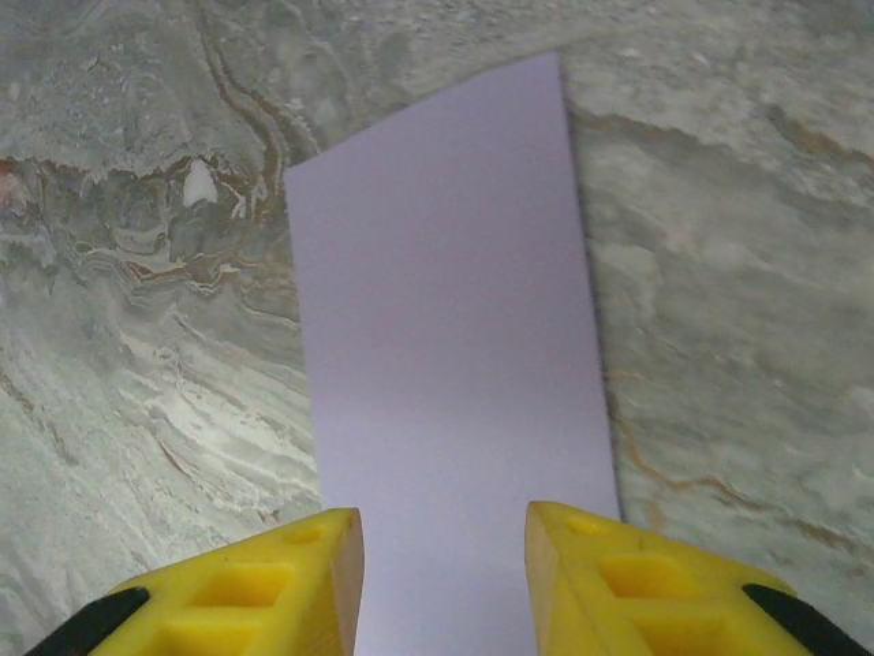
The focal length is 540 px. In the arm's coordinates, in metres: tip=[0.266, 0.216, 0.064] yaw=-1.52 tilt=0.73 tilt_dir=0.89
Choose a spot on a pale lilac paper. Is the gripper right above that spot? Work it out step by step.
Pale lilac paper: pixel (454, 365)
Going straight down, the gripper lands at: (550, 471)
Error right in the image ≈ -0.028 m
Error up in the image ≈ 0.025 m
Image right, in the arm's axes = (cos(yaw), sin(yaw)) = (cos(-1.52), sin(-1.52)) = (0.051, -0.999)
Image up, in the arm's axes = (-sin(yaw), cos(yaw)) = (0.999, 0.051)
Move = error right × image right + error up × image up = -0.028 × (0.051, -0.999) + 0.025 × (0.999, 0.051) = (0.024, 0.029) m
Target = tip + move = (0.266, 0.216) + (0.024, 0.029) = (0.290, 0.245) m
Length of the move = √(0.024² + 0.029²) = 0.038 m
Lined up (within 0.02 m)? 0.038 ≥ 0.02, so no
